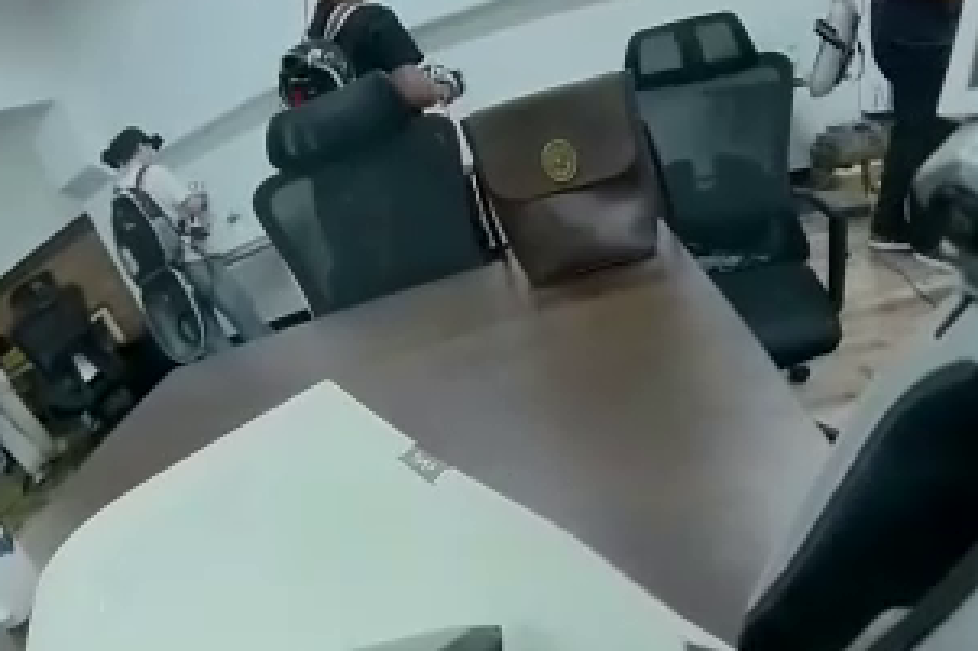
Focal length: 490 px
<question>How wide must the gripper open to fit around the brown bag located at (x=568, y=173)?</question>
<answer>16.9 centimetres</answer>
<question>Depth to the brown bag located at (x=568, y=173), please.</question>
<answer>45.5 centimetres</answer>
